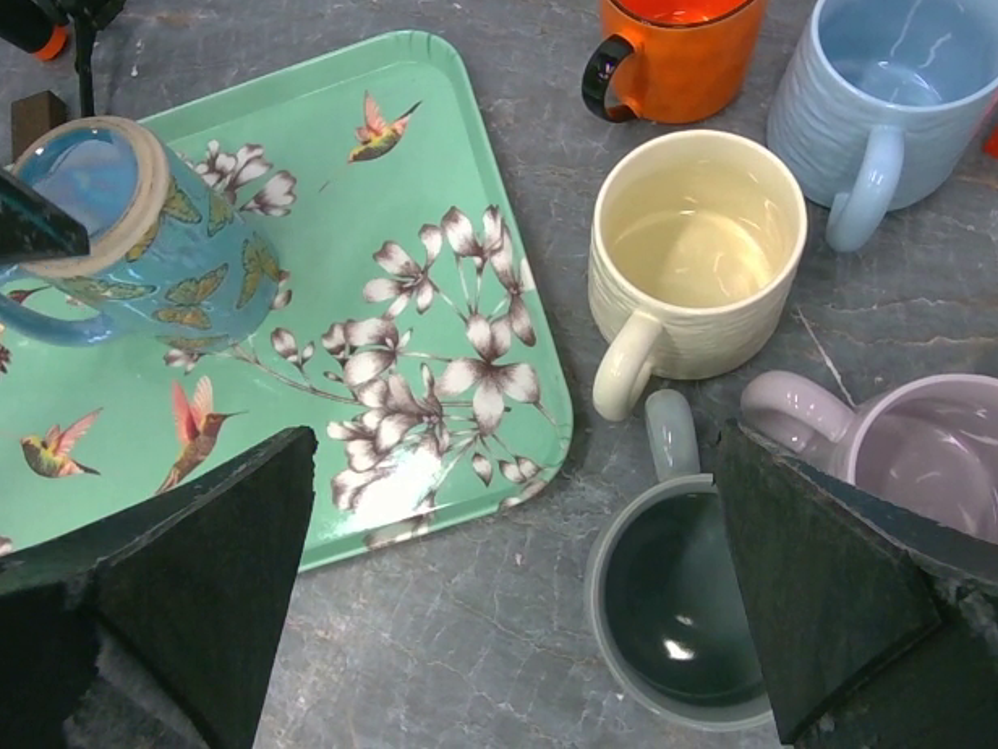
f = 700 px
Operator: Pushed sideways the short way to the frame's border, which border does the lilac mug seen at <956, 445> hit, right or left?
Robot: Right
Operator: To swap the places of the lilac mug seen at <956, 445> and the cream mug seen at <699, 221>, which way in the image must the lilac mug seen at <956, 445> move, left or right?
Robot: Left
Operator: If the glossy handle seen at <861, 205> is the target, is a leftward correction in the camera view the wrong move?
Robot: Yes
